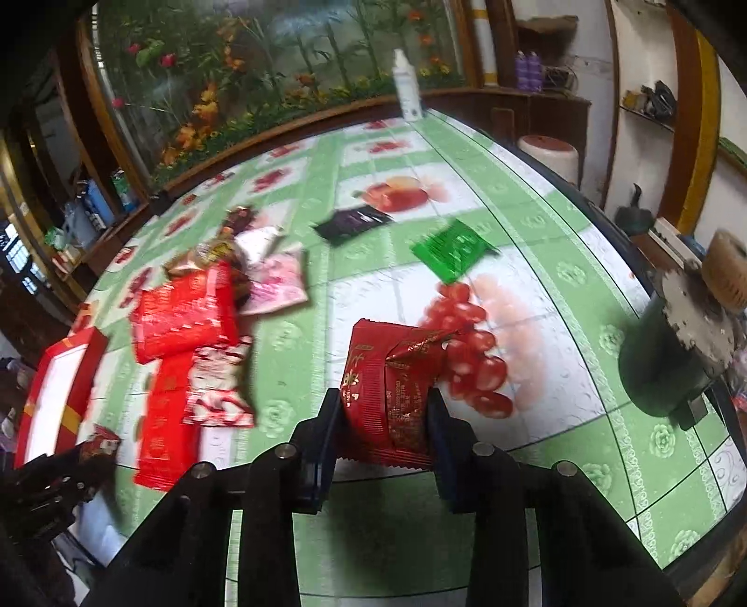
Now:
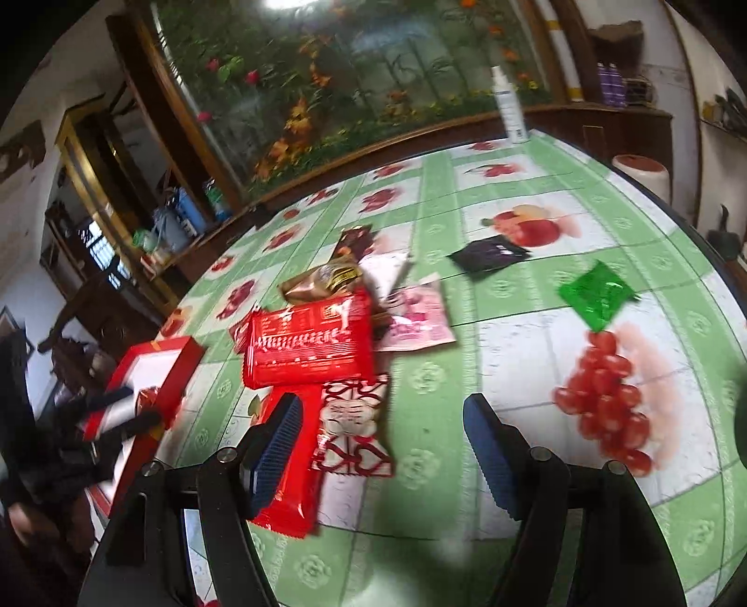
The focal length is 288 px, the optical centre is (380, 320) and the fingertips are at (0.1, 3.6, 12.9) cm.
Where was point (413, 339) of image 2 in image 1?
[270, 301]
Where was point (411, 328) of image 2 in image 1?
[268, 291]
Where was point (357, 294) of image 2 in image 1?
[219, 264]
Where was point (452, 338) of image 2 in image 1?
[304, 297]
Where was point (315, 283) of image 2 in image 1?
[193, 260]
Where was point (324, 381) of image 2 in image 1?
[196, 346]
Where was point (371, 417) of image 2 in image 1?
[232, 373]
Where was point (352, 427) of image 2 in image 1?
[215, 382]
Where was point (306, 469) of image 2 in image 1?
[179, 424]
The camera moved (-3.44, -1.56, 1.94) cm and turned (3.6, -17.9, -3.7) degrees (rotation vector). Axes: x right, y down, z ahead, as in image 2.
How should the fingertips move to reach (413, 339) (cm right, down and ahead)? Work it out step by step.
Match in image 1: (270, 301)
Lens distortion: too large to triangulate
Depth by eye ≈ 18.2 cm
Right of the camera = (x - centre x) · depth / focal length = (413 - 380) · 18.2 / 288 = 2.1 cm
Down from the camera = (y - centre y) · depth / focal length = (339 - 320) · 18.2 / 288 = 1.2 cm
From the fingertips = (right, down, depth) - fingertips = (2.1, 1.2, 18.2) - (0.1, 3.6, 12.9) = (2.0, -2.4, 5.3) cm
Between the fingers? no
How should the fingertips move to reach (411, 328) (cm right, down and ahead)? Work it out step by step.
Match in image 1: (268, 291)
Lens distortion: too large to triangulate
Depth by eye ≈ 18.4 cm
Right of the camera = (x - centre x) · depth / focal length = (411 - 380) · 18.4 / 288 = 2.0 cm
Down from the camera = (y - centre y) · depth / focal length = (328 - 320) · 18.4 / 288 = 0.5 cm
From the fingertips = (right, down, depth) - fingertips = (2.0, 0.5, 18.4) - (0.1, 3.6, 12.9) = (1.9, -3.1, 5.5) cm
Between the fingers? no
